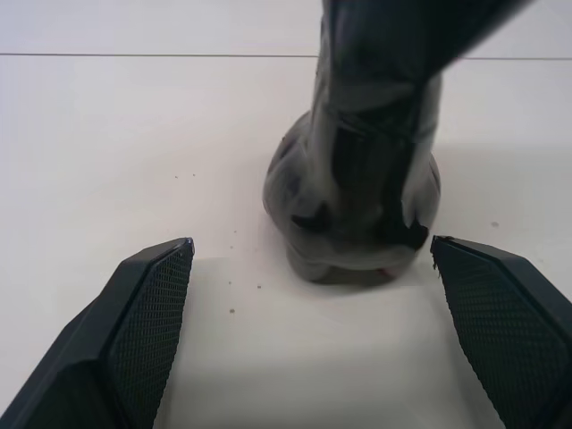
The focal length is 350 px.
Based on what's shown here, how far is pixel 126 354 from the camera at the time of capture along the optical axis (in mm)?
61

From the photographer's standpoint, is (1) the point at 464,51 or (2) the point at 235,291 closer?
(1) the point at 464,51

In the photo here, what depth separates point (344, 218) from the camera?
0.265 feet

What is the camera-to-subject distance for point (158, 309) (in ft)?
0.245

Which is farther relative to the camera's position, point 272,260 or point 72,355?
point 272,260

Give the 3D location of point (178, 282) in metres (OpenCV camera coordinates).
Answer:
(-0.027, 0.016, 0.088)

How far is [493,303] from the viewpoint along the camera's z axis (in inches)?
2.85

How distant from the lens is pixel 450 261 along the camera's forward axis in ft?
0.295

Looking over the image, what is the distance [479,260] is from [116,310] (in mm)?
76

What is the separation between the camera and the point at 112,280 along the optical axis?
0.234ft

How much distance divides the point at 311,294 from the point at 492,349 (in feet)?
0.165

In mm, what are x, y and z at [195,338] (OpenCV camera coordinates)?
(-25, 34, 98)

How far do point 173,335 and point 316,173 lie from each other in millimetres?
51

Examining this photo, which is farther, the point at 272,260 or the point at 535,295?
the point at 272,260

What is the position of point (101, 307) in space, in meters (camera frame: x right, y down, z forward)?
(-0.034, 0.016, 0.064)

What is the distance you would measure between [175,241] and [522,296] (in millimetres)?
79

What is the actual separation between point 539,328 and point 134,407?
2.93 inches

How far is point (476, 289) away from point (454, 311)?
0.041 feet

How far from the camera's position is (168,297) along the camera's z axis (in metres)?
0.081

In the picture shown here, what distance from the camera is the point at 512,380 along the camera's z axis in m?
0.068

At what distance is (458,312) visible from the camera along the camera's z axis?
0.086 m
